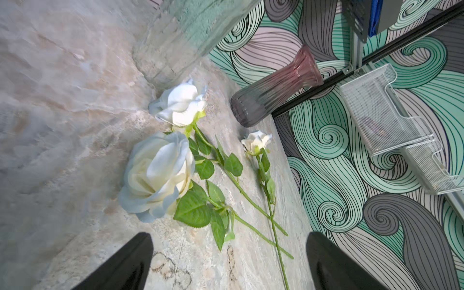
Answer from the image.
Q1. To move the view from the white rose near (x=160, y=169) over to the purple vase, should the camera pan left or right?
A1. right

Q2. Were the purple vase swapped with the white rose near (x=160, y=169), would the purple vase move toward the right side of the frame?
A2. no

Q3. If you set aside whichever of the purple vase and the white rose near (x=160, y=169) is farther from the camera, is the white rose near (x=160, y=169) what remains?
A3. yes

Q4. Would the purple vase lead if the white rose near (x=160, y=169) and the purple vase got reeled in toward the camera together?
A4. no

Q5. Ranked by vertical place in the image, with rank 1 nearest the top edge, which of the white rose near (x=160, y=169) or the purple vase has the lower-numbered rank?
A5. the purple vase

